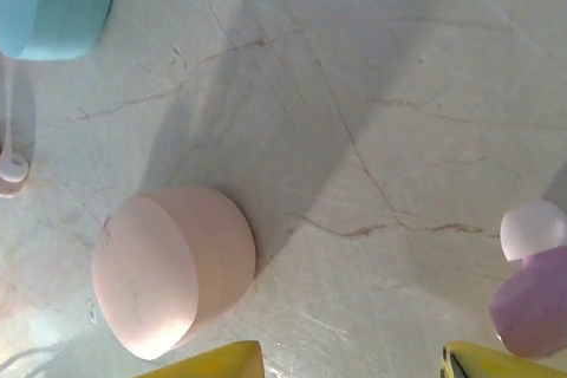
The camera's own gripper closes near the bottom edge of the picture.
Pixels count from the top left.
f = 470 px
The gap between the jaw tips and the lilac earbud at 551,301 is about 4.0 centimeters.
